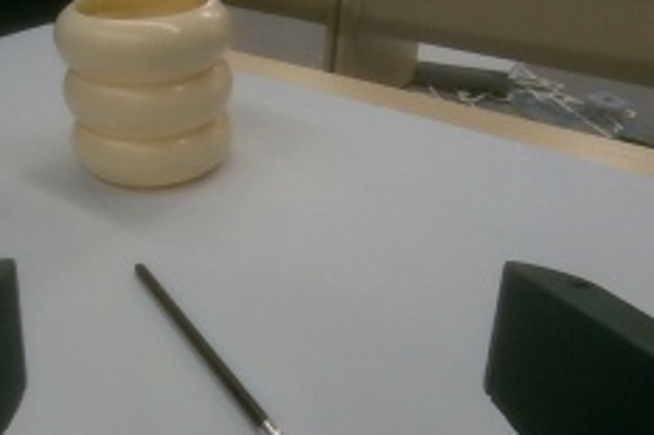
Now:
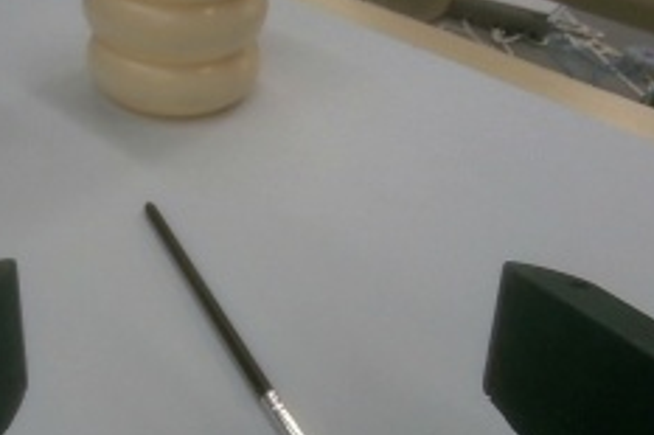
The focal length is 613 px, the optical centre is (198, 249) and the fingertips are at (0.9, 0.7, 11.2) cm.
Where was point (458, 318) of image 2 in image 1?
[449, 341]
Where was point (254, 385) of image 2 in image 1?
[250, 416]
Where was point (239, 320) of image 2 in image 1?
[232, 360]
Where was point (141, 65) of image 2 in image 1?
[121, 143]
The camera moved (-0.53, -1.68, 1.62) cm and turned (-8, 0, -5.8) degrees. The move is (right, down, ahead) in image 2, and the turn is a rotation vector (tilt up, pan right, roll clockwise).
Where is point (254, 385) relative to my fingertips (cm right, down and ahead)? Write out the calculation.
Match in image 1: (250, 416)
Lens distortion: small
Corrected for the turn = (250, 416) rotated by (8, 0, 5.8) degrees = (236, 331)
Parallax in y = 331 - 385 = -54 px
Pixels from centre = 331 - 249 = 82 px
Depth = (focal length * move down - pixels from centre * move ahead) / parallax = (613 * (-1.68) - 82 * 1.62) / (-54) = (-1029.84 - 132.84) / (-54) = -1162.68 / (-54) = 21.5 cm
Right of the camera = (x - centre x) * depth / focal length = (254 - 198) * 21.5 / 613 = 2.0 cm
Down from the camera = (y - centre y) * depth / focal length = (385 - 249) * 21.5 / 613 = 4.8 cm
Offset = (right, down, depth) - fingertips = (2.0, 4.8, 21.5) - (0.9, 0.7, 11.2) = (1.1, 4.1, 10.3) cm
Would closing now pinch that exact spot? no
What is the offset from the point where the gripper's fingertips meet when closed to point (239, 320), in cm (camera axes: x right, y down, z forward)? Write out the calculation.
Match in image 1: (232, 360)
Lens distortion: small
Corrected for the turn = (232, 360) rotated by (8, 0, 5.8) degrees = (225, 276)
Parallax in y = 276 - 320 = -44 px
Pixels from centre = 276 - 249 = 27 px
Depth = (focal length * move down - pixels from centre * move ahead) / parallax = (613 * (-1.68) - 27 * 1.62) / (-44) = (-1029.84 - 43.74) / (-44) = -1073.58 / (-44) = 24.4 cm
Right of the camera = (x - centre x) * depth / focal length = (239 - 198) * 24.4 / 613 = 1.6 cm
Down from the camera = (y - centre y) * depth / focal length = (320 - 249) * 24.4 / 613 = 2.8 cm
Offset = (right, down, depth) - fingertips = (1.6, 2.8, 24.4) - (0.9, 0.7, 11.2) = (0.7, 2.1, 13.2) cm
Would closing now pinch that exact spot? no
